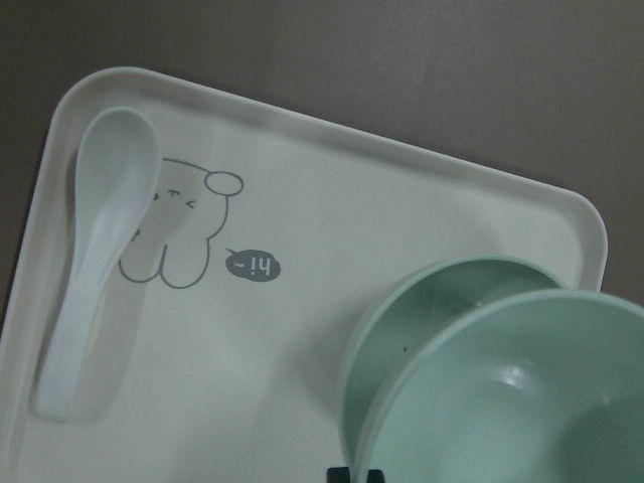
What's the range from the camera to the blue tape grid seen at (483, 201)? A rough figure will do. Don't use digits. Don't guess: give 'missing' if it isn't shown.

missing

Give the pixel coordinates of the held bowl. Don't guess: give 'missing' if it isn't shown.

(524, 392)

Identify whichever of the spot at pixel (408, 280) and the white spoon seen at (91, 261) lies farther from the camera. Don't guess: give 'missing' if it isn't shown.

the spot at pixel (408, 280)

